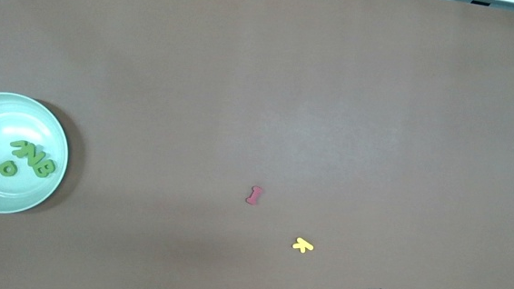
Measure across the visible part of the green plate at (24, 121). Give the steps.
Physical span ≈ 17.8 cm
Opposite edges: (31, 99), (31, 207)
Span in the image = 207 − 99 = 108 px
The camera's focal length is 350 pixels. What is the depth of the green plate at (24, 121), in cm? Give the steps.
Depth = focal length × physical span / span in the image = 350 × 17.8 / 108 = 57.7 cm
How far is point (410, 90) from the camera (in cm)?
65.9
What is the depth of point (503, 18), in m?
0.675
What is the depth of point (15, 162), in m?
0.587
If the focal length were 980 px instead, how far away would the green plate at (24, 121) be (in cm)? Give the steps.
Depth = focal length × physical span / span in the image = 980 × 17.8 / 108 = 161.5 cm
